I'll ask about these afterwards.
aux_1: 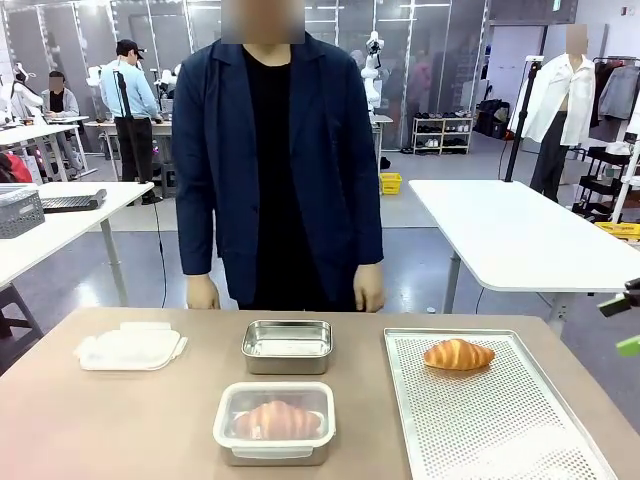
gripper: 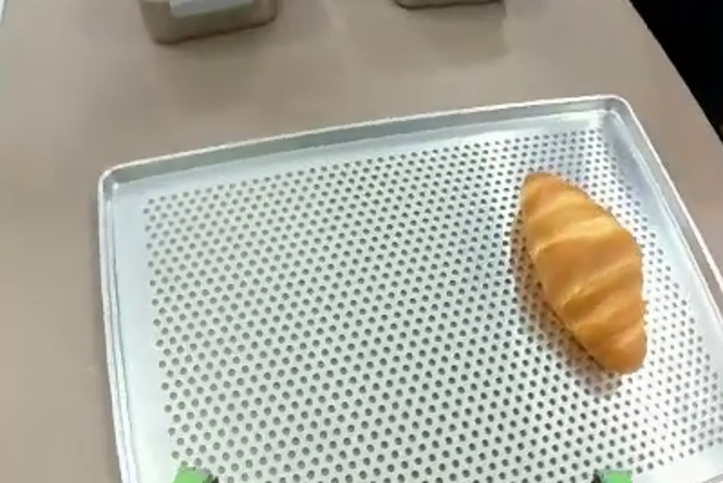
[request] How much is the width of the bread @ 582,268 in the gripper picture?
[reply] 6.8 cm.
